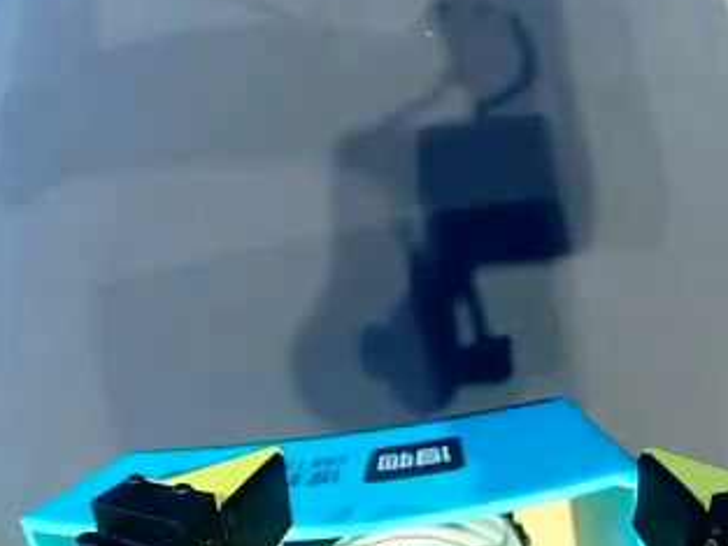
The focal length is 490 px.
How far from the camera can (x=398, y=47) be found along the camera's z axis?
346 mm

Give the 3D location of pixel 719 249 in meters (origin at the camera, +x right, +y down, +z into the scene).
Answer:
(0.274, -0.019, 0.310)

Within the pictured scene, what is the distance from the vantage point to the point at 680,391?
31.4 cm

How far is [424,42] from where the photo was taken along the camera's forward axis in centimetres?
34.4

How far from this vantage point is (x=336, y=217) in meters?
0.350

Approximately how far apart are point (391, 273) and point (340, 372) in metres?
0.080

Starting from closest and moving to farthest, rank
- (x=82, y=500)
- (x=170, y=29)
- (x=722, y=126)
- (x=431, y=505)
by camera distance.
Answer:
(x=431, y=505) → (x=82, y=500) → (x=722, y=126) → (x=170, y=29)

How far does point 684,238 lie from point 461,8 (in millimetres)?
252

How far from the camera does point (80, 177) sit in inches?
15.06

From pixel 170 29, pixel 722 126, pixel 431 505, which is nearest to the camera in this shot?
pixel 431 505

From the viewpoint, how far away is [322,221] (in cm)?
35.2

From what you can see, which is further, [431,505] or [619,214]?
[619,214]

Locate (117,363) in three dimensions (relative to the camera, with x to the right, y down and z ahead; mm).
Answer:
(-212, 74, 374)

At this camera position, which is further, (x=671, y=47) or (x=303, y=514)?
(x=671, y=47)

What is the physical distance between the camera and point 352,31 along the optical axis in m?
0.351

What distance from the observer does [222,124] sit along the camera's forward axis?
36.4cm

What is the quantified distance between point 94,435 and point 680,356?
0.497 m

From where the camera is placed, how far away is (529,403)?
1.085ft

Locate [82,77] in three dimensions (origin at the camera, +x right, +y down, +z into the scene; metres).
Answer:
(-0.277, -0.178, 0.386)

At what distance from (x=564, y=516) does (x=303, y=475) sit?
7.88 inches

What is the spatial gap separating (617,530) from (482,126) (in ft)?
0.929

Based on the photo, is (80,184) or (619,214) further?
(80,184)

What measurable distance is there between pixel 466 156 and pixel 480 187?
0.024 meters
